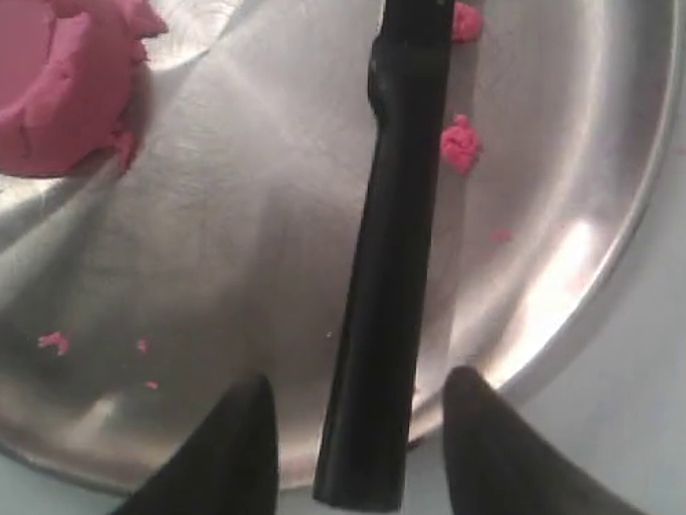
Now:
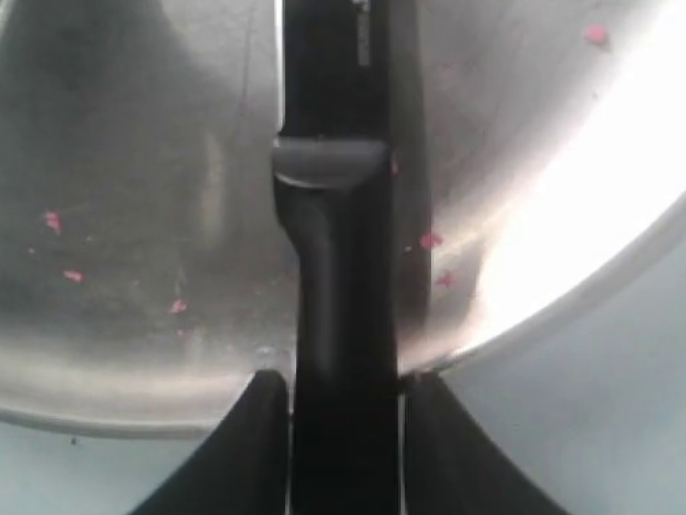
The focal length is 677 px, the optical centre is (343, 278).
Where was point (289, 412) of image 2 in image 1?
on the gripper
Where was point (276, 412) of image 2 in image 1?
on the gripper
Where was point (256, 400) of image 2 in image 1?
on the gripper
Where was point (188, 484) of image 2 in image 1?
on the gripper
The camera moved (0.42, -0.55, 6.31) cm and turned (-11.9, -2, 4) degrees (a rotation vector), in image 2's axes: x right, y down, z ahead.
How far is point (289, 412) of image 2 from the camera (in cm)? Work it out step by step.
In image 1: it moves with the camera, so can't triangulate
Depth: about 10.9 cm
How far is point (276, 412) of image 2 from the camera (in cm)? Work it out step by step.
In image 1: it moves with the camera, so can't triangulate
Depth: about 10.4 cm
